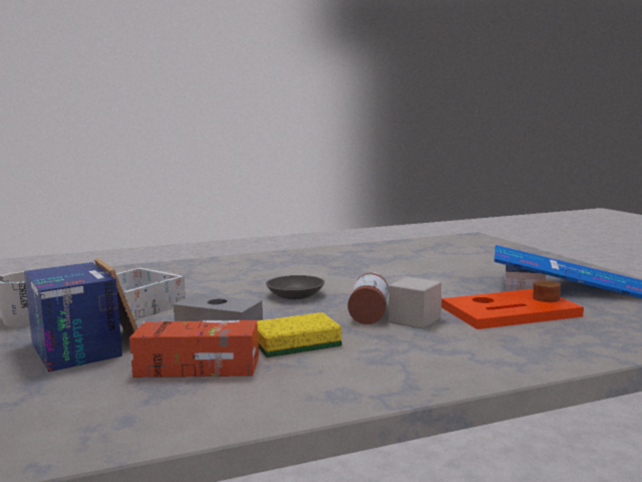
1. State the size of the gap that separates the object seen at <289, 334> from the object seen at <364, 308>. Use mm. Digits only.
39
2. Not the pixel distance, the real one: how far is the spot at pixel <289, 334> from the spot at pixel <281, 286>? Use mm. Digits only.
257
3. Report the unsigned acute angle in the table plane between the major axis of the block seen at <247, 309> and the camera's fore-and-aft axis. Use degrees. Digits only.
67
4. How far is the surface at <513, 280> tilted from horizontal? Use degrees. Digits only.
90
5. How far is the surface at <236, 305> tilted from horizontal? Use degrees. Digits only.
1
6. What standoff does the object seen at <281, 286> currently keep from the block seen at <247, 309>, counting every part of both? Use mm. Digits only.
78
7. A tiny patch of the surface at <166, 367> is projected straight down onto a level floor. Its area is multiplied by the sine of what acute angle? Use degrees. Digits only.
0
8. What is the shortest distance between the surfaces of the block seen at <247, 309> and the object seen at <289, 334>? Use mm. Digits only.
29
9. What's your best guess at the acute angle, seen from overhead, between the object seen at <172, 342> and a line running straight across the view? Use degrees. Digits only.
1
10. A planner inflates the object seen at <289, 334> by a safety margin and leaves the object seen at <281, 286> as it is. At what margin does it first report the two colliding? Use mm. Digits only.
119
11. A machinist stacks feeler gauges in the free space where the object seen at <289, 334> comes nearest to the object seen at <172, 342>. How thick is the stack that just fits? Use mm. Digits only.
7
